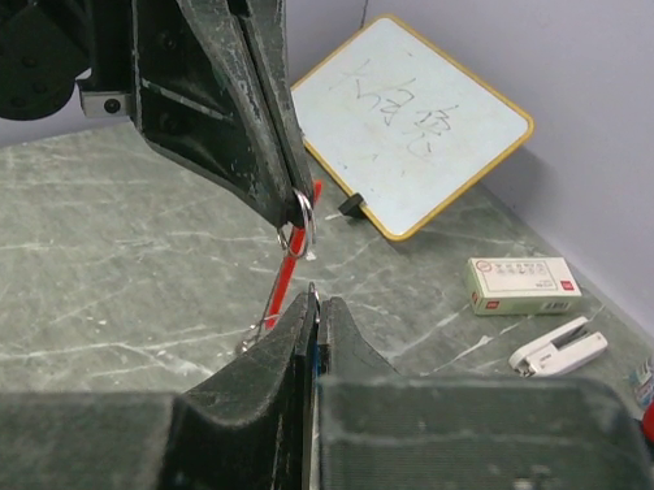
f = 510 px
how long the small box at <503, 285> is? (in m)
Best guess, 0.118 metres.
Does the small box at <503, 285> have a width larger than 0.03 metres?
Yes
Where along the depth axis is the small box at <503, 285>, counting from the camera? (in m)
Looks like 0.538 metres.
